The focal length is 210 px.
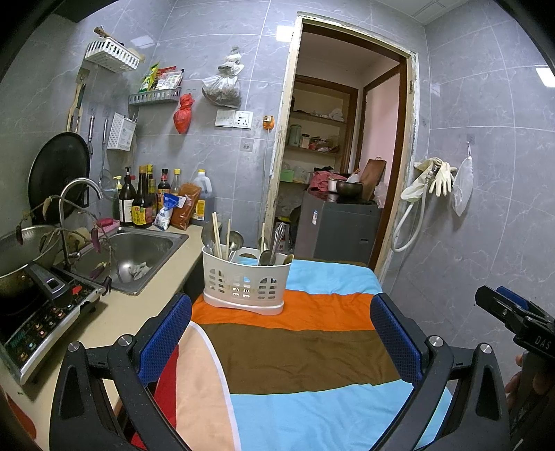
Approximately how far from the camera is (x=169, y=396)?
0.209 metres

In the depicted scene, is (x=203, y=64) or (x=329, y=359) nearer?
(x=329, y=359)

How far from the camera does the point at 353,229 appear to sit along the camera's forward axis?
1492 millimetres

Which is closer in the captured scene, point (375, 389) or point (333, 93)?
point (375, 389)

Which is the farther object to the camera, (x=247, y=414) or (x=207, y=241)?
(x=207, y=241)

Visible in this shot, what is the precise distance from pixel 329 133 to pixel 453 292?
2.014 metres

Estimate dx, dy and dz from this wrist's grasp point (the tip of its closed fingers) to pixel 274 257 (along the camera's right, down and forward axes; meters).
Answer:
(-0.008, 0.016, 0.331)

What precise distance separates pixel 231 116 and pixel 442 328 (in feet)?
4.653

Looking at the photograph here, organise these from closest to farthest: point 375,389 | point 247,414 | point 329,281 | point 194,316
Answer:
point 247,414 < point 375,389 < point 194,316 < point 329,281

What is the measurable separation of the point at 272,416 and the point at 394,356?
0.256 meters

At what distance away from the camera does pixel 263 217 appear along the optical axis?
105.0 centimetres

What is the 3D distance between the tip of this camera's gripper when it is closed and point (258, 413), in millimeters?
239

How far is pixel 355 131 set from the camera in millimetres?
2017

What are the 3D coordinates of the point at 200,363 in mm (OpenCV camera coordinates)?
(-131, 218, 293)

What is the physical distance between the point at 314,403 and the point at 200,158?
101.7cm

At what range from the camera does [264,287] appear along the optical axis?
1.413ft

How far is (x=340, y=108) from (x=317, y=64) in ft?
1.957

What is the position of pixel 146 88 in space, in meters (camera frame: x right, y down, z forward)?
(-0.618, -0.682, 0.676)

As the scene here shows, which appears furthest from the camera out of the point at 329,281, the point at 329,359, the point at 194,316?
the point at 329,281

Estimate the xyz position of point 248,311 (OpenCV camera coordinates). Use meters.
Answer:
(-0.066, 0.170, 0.447)

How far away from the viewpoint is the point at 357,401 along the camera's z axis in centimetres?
24.2

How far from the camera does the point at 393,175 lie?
1.116m

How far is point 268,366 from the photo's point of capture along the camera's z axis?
0.312 m

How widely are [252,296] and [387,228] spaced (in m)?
1.017

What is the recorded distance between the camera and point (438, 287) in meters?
0.811

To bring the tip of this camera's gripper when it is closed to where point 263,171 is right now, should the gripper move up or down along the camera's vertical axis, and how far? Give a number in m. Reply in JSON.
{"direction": "up", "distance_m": 0.330}

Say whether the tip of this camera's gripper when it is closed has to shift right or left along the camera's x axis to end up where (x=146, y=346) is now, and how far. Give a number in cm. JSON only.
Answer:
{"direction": "left", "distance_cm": 5.2}
